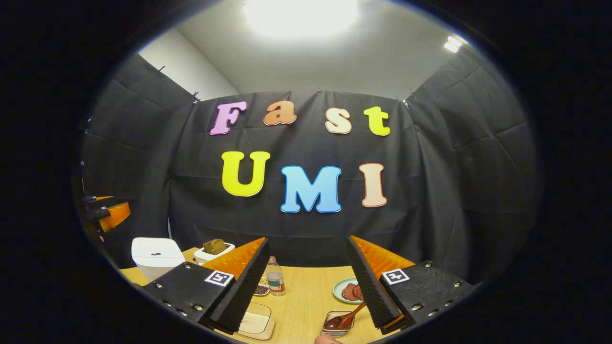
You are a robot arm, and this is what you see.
(1) Is point (x=281, y=91) nearer to the point the photo was taken from than point (x=224, y=256)? Answer yes or no.
Solution: no
(2) Is point (x=302, y=90) nearer to the point the photo was taken from than point (x=234, y=144)? Answer yes or no.
Solution: no
(3) Is the black cloth wall at pixel (x=306, y=224) nearer to the point the photo was taken from than point (x=315, y=276)? Answer yes or no.
Solution: no
